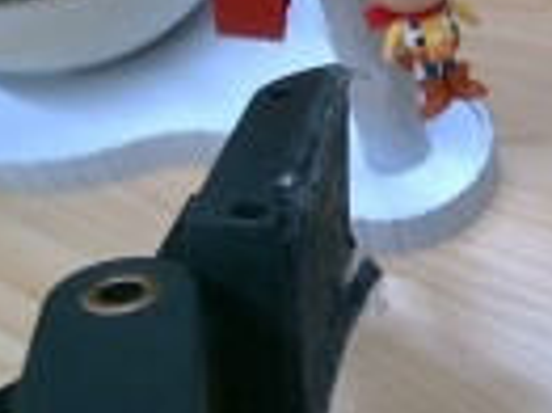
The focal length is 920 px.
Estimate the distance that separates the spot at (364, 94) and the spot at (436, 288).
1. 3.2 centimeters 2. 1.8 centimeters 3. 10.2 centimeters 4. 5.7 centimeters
4

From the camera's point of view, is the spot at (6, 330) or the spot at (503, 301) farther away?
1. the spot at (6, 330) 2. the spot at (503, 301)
1

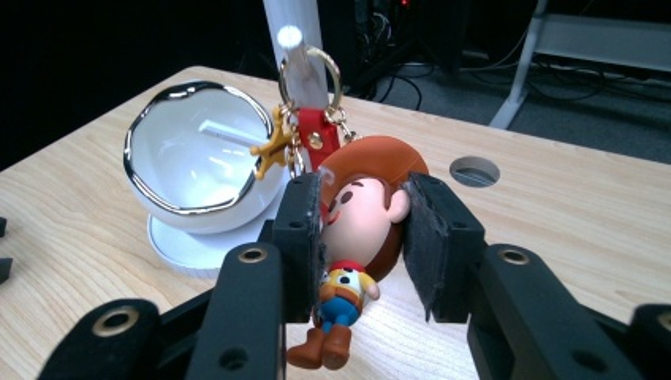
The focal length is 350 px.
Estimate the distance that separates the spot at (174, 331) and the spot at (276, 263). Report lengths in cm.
2.2 centimeters

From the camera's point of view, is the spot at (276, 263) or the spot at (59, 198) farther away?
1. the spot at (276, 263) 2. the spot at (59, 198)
2

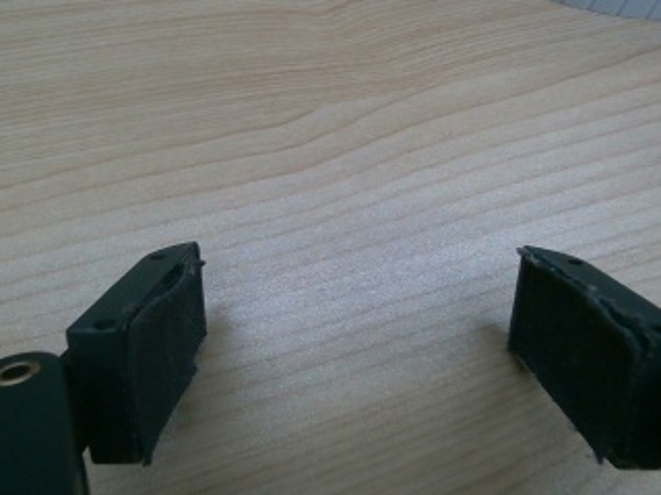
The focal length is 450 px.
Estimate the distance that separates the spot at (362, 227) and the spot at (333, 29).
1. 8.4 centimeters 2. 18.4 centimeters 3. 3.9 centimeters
1

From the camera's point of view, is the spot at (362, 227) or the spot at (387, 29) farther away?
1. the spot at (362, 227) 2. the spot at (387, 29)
2

